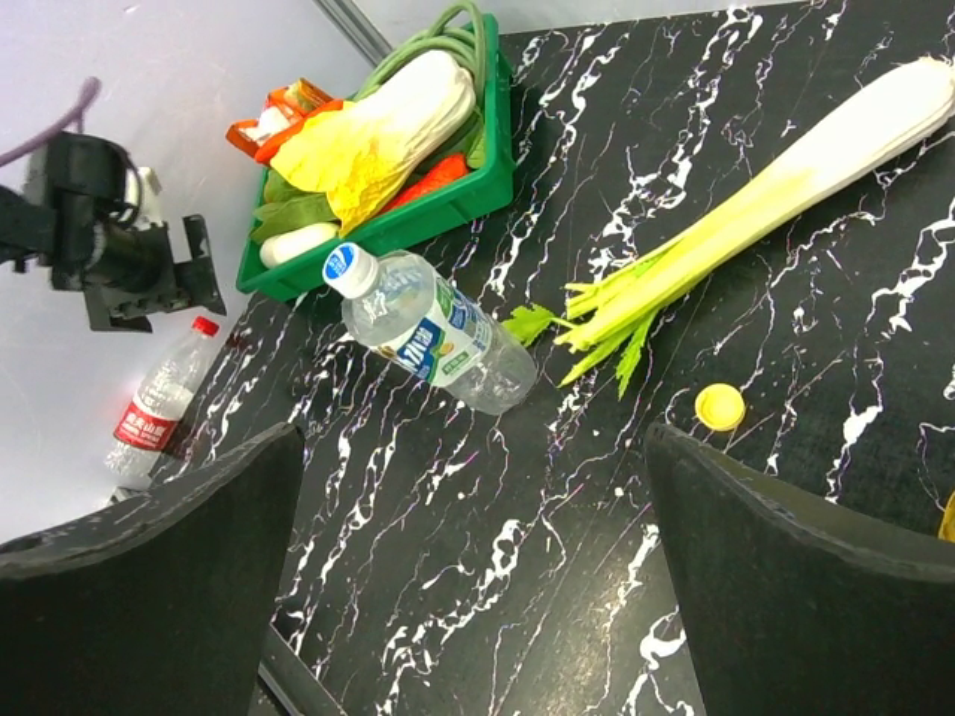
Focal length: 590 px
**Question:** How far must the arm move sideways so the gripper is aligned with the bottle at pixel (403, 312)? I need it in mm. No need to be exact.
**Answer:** Left by 48 millimeters.

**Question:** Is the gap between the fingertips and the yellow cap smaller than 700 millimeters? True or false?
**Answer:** True.

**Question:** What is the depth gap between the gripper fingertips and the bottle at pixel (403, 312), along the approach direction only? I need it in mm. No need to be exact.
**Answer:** 185 millimeters.

